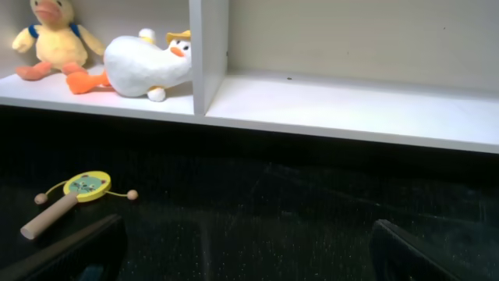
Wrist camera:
Query: Can you tell which is nearer the fingertips, the yellow duck plush seen at column 54, row 35 or the wooden handle seen at column 74, row 194?
Result: wooden handle
Query: Side offset from my fingertips to the white goose plush seen at column 148, row 66, in millimetres? Roughly is fine.
Result: left 130
Query: wrist camera vertical offset from the tool axis to the white goose plush seen at column 148, row 66
Give it in millimetres. Roughly is fine.
Result: up 6
Query: How far should the end effector advance along its axis to be level with the white goose plush seen at column 148, row 66, in millimetres? Roughly is fine.
Result: 252
